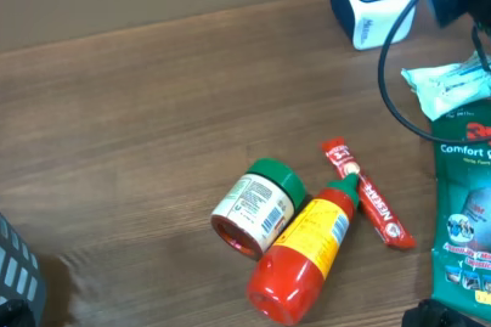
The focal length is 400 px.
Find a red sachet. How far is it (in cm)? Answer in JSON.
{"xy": [393, 234], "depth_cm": 40.4}
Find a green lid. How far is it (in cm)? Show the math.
Pixel: (269, 168)
Edge pixels: (256, 161), (305, 198)
Span in the image = √((305 − 256)² + (198 − 161)²) = 61 px
Physical span ≈ 6.3 cm
Depth = focal length × physical span / span in the image = 400 × 6.3 / 61 = 41.3 cm
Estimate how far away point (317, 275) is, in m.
0.345
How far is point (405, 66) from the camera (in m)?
0.549
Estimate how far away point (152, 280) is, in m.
0.409
